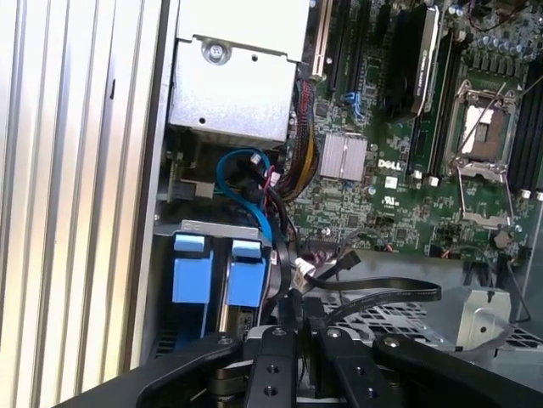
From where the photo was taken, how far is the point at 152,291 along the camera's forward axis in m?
0.21

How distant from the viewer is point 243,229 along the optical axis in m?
0.20

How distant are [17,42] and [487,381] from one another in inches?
15.94

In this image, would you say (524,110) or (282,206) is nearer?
(282,206)

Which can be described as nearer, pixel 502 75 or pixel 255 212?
pixel 255 212

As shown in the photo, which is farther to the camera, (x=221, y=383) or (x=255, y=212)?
(x=255, y=212)

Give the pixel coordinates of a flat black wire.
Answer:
[382, 297]

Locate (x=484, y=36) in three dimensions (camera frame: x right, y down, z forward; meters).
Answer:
(0.223, -0.180, 0.348)

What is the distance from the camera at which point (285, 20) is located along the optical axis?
175 millimetres

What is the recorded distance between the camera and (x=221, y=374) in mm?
102

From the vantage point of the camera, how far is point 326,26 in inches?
12.24

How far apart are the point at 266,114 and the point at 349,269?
9.58 inches

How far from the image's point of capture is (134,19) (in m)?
0.32

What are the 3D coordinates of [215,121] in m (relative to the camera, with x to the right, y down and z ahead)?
(-0.030, -0.045, 0.176)

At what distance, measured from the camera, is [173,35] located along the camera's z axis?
6.48 inches

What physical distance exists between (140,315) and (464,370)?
0.16m

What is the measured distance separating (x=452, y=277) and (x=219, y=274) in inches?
12.33

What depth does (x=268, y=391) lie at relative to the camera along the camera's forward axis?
0.08m
